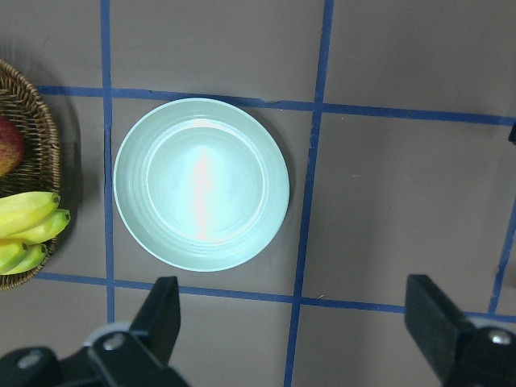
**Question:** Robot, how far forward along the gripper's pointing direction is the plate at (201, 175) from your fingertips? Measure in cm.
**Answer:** 28.2 centimetres

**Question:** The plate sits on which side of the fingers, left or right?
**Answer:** left

